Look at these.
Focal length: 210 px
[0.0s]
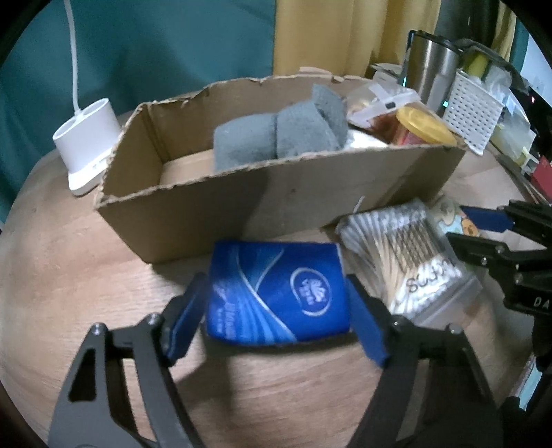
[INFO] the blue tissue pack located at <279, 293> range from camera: 9.9 cm
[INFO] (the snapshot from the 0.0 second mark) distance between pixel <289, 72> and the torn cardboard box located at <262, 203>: 38.8 cm
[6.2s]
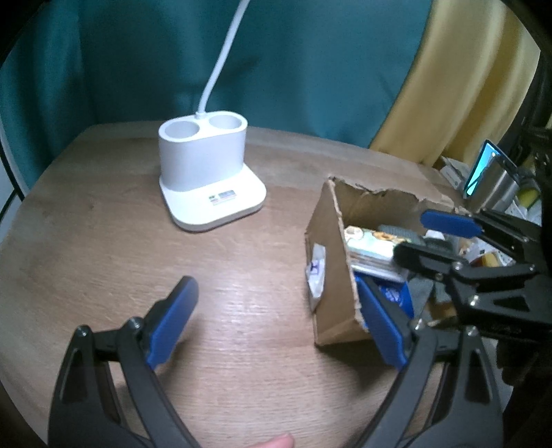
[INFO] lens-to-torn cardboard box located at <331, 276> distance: 13.3 cm
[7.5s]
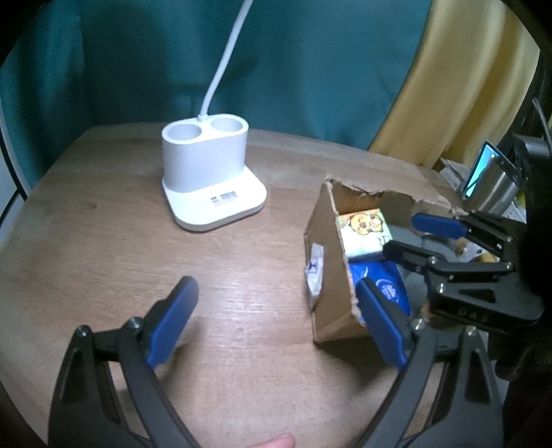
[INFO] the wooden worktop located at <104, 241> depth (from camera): 15.4 cm
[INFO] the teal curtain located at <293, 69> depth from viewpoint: 26.3 cm
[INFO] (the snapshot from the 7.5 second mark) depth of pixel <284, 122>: 34.7 cm
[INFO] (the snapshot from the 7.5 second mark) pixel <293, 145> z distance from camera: 33.8 cm
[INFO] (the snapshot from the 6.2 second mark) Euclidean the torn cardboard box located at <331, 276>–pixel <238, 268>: 7.6 cm
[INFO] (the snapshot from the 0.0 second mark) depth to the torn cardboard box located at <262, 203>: 10.0 cm
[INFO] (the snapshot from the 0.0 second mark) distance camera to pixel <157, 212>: 8.5 cm
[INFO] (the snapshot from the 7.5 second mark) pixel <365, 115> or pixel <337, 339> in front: pixel <337, 339>
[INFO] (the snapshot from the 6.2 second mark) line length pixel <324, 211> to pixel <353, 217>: 4.1 cm
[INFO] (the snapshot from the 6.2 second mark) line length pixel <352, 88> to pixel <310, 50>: 9.9 cm
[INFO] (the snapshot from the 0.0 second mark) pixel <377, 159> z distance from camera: 9.2 cm
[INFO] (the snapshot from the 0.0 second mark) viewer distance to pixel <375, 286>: 10.4 cm
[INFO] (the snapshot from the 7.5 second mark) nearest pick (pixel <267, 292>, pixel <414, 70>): pixel <267, 292>
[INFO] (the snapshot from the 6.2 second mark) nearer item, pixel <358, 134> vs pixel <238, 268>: pixel <238, 268>
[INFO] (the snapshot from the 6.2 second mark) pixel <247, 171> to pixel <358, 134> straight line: 26.6 cm
